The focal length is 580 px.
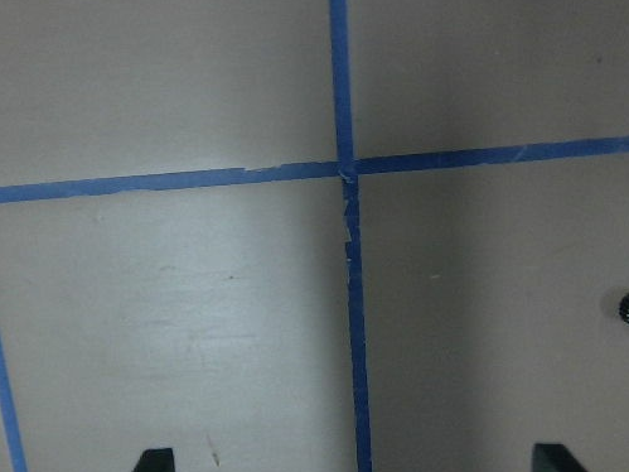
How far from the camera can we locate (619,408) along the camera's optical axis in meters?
0.396

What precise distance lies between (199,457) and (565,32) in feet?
1.174

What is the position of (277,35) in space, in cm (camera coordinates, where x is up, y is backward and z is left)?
(11.6, -34.2, 2.1)

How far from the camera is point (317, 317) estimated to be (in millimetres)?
381

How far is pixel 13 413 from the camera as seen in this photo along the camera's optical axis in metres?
0.395

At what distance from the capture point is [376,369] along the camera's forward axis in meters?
0.389

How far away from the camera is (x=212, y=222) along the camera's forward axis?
1.201 feet

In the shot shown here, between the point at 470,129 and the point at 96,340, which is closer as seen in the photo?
the point at 470,129

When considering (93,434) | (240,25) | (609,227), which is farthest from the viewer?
(93,434)

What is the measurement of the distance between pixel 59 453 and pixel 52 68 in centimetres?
25.9

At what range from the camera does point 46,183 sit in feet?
1.182

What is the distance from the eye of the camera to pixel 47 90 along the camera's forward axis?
0.348 meters

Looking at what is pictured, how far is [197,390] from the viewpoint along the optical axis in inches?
15.43

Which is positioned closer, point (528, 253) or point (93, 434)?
point (528, 253)

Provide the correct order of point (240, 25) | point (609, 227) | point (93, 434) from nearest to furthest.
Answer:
1. point (240, 25)
2. point (609, 227)
3. point (93, 434)

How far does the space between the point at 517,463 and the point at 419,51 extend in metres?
0.284

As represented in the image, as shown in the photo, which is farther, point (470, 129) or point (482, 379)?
point (482, 379)

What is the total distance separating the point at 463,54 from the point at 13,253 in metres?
0.303

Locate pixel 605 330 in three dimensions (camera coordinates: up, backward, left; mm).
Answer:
(-61, -383, -190)

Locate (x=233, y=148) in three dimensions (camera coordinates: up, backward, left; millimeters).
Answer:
(53, -356, 49)

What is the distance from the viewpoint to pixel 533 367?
1.276ft

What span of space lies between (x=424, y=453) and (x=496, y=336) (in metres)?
0.097

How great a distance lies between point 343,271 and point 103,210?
155 mm
